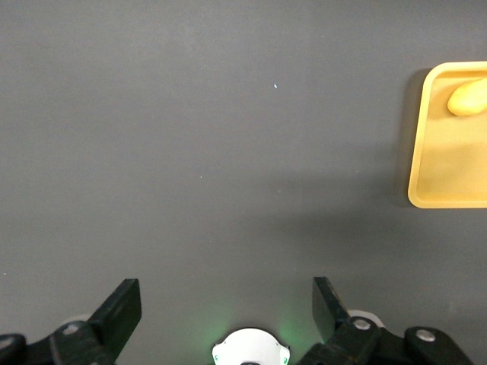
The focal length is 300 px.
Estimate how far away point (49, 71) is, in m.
0.544
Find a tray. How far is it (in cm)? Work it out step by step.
Location: (426, 163)
Edge pixels: (447, 62), (447, 207)
Span in the image = 207 − 62 = 145 px
True span ≈ 26.0 cm
Distance = focal length × true span / span in the image = 300 × 26.0 / 145 = 53.8 cm
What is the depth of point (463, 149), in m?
0.549
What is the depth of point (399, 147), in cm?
55.9
